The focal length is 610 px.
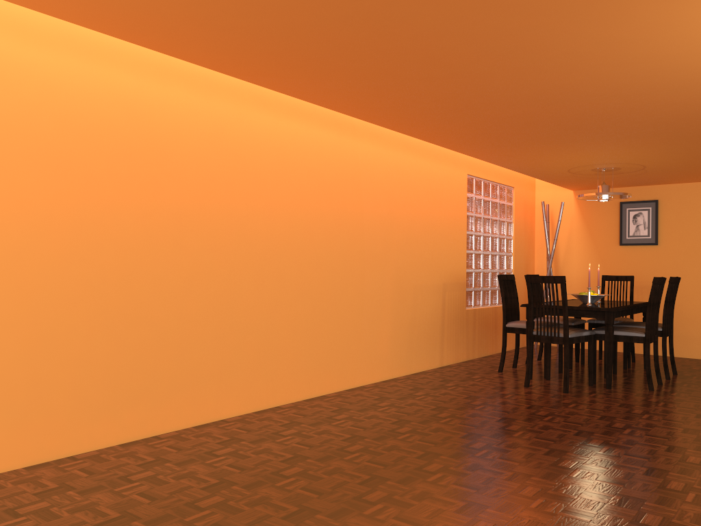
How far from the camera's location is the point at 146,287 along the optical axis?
2.94m

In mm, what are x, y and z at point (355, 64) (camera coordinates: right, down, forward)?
(22, -857, 2617)

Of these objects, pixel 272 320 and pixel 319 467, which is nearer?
pixel 319 467

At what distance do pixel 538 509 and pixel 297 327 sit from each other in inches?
78.3

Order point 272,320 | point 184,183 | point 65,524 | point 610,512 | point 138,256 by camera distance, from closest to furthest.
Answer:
point 65,524 < point 610,512 < point 138,256 < point 184,183 < point 272,320

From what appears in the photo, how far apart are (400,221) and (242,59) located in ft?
7.70

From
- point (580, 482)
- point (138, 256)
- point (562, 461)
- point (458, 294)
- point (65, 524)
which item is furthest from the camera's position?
point (458, 294)

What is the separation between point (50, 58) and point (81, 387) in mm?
1420

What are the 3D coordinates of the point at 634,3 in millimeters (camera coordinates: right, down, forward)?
(933, -852, 1992)

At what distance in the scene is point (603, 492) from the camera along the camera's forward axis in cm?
229

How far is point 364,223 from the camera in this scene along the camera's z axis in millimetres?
4334

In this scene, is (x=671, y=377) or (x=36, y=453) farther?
(x=671, y=377)

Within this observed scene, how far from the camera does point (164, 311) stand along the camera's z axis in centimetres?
302

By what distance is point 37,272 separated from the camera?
2531 mm

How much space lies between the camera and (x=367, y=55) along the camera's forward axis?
251cm

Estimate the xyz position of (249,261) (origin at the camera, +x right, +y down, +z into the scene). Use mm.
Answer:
(-577, -10, 3466)

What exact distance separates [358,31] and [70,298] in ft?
5.43

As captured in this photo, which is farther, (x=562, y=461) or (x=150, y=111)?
(x=150, y=111)

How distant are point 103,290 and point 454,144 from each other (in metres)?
2.57

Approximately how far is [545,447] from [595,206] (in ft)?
14.0

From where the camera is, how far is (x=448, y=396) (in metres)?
3.98

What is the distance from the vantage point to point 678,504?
2.18m

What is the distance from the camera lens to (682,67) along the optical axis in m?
2.61
